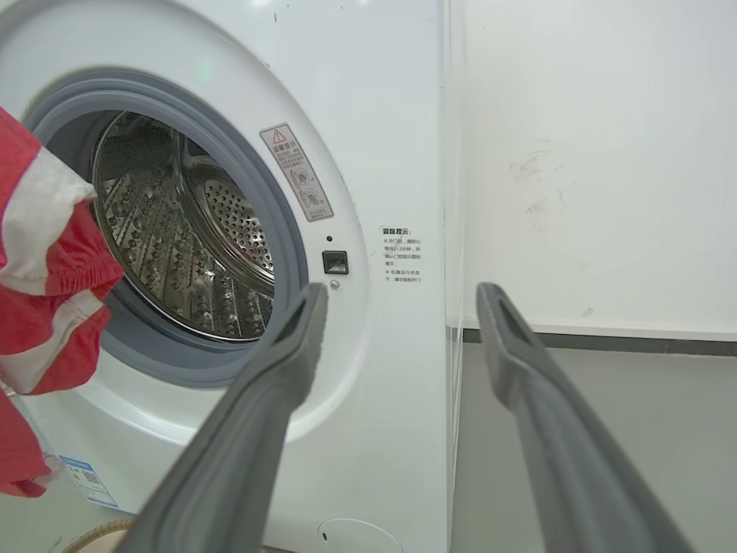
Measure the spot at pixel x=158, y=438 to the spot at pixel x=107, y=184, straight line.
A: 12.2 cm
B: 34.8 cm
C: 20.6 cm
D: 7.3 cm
B
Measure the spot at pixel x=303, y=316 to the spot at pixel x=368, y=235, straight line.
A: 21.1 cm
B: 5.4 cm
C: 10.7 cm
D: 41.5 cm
A
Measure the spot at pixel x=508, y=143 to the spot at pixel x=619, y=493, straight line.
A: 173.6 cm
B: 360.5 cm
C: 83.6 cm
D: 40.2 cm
C
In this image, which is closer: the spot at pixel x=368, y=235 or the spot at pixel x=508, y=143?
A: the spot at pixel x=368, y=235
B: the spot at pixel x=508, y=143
A
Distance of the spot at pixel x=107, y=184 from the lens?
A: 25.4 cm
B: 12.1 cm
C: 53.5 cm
C
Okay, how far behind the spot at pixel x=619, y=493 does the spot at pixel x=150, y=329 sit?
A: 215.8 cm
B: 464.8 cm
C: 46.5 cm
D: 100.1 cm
C
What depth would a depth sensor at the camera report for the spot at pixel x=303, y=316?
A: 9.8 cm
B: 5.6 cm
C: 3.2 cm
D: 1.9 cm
A
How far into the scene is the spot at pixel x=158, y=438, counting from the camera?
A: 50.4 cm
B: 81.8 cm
A
